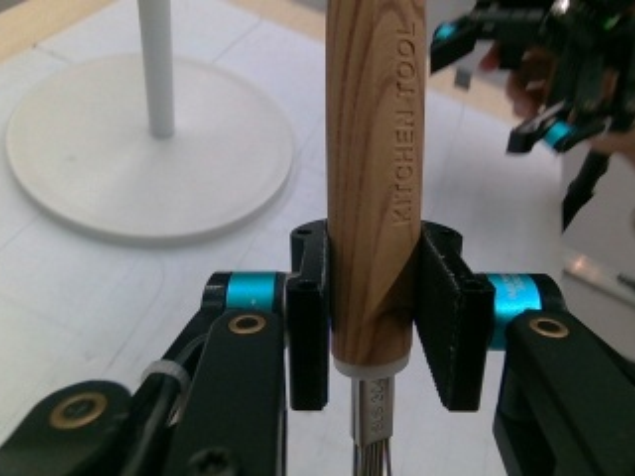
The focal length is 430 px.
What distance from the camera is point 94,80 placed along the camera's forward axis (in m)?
0.359

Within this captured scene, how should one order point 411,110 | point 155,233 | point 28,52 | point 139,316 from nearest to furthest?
point 411,110
point 139,316
point 155,233
point 28,52

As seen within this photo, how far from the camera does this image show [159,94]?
30.8 cm

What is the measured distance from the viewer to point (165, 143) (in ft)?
1.099

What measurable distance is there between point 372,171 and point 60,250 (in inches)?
10.39

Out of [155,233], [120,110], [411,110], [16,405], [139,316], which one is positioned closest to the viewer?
[411,110]

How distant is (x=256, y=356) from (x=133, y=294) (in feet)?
0.765

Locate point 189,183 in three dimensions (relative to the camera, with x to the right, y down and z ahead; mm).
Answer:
(-93, -40, 317)

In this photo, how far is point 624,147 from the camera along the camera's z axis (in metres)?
0.342

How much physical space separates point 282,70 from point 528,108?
0.244m

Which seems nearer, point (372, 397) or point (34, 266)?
point (372, 397)

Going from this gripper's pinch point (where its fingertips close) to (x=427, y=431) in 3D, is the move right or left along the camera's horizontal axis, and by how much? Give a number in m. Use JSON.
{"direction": "right", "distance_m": 0.053}

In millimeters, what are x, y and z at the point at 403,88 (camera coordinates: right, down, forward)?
(15, -27, 77)

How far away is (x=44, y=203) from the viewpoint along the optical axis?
281 millimetres

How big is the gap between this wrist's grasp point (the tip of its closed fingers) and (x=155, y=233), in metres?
0.210

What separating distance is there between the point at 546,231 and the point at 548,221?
16 mm

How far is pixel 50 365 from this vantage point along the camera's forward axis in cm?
23.6

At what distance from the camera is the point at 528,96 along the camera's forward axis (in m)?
0.321

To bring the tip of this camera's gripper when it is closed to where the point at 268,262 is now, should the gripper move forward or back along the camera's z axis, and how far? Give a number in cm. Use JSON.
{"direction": "forward", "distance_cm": 19.1}

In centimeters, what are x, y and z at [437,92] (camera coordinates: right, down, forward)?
(14.5, -17.6, 51.3)

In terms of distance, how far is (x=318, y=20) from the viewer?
0.551m

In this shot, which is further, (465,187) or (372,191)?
(465,187)

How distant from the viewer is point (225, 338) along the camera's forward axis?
67mm

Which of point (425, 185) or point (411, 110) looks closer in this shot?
point (411, 110)

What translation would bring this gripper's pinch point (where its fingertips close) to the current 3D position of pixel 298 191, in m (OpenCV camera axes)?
(-0.028, -0.045, 0.238)

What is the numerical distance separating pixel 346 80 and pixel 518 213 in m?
0.369
